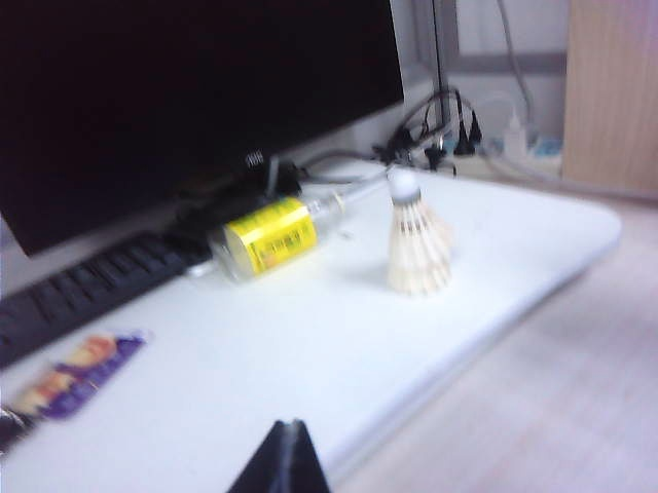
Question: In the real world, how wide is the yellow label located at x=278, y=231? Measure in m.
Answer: I'd put it at 0.081 meters.

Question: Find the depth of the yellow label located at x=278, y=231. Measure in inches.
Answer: Somewhere near 19.9 inches.

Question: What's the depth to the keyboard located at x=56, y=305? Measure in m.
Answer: Roughly 0.494 meters from the viewpoint.

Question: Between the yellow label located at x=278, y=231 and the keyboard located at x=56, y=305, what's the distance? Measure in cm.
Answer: Close to 24.5 centimeters.

